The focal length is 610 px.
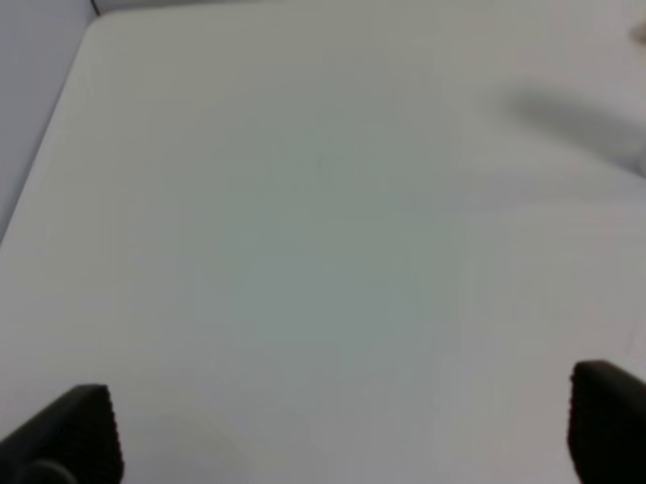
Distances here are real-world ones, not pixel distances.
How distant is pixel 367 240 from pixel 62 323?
20.9 centimetres

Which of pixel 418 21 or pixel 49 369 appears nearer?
pixel 49 369

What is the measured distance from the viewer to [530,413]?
1.118ft

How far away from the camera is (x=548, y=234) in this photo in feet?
1.348

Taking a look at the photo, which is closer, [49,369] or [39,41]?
[49,369]

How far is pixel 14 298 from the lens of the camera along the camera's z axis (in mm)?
415

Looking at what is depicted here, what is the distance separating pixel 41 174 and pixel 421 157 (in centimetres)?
29.5

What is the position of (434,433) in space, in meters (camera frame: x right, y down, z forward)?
(0.058, 0.103, 0.340)

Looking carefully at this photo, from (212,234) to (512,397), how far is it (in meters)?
0.228

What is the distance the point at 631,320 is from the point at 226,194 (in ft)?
0.937

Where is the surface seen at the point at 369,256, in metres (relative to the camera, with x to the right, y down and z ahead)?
(0.028, 0.007, 0.415)

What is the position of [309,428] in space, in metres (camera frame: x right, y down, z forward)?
(-0.011, 0.104, 0.350)

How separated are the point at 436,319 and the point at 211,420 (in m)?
0.148

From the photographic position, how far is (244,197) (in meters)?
0.457

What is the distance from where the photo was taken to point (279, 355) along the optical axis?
379 mm

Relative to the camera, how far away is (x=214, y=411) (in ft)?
1.183

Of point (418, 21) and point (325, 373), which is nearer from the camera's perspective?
point (325, 373)

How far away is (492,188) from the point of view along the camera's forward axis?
1.442 feet

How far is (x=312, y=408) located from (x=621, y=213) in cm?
24.6

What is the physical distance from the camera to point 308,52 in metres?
0.556

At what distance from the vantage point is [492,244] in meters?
0.410
